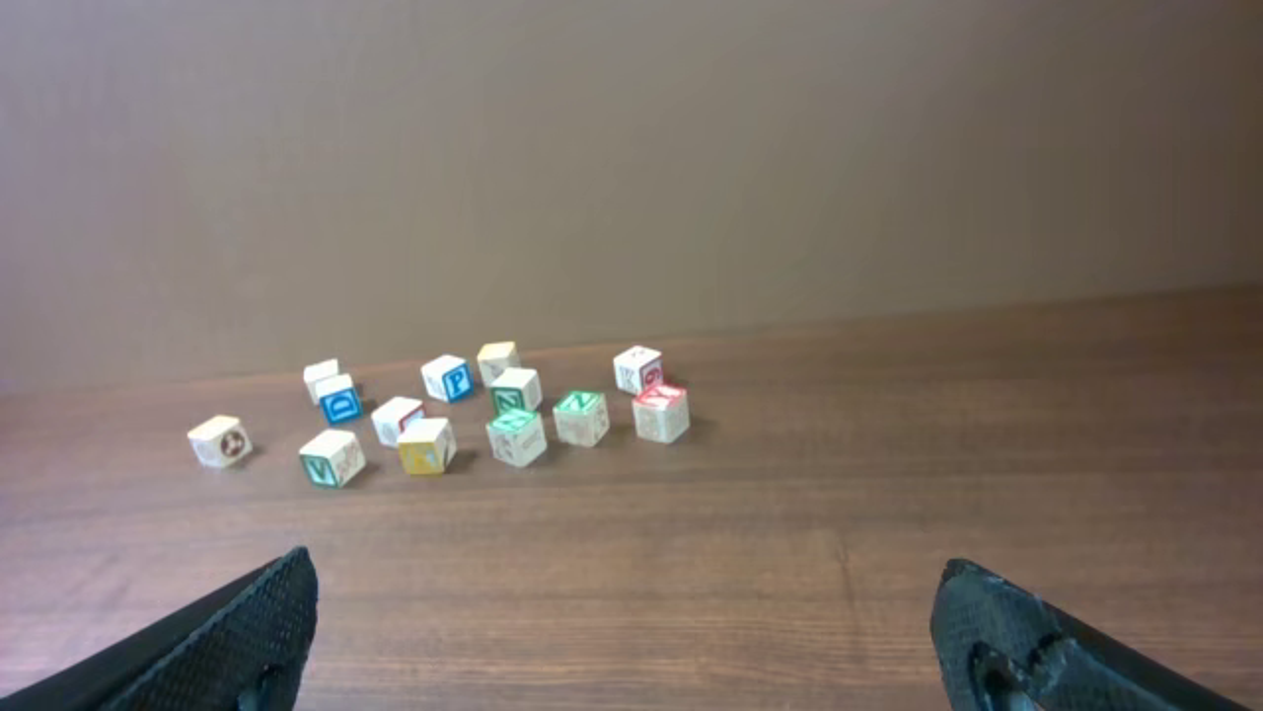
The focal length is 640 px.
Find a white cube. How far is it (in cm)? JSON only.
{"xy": [660, 405], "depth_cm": 46.0}
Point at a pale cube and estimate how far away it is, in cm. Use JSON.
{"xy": [581, 413], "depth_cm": 46.7}
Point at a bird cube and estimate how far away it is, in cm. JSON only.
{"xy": [218, 437], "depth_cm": 51.7}
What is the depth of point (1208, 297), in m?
0.553
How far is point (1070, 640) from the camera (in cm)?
6.8
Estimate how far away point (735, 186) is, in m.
0.575
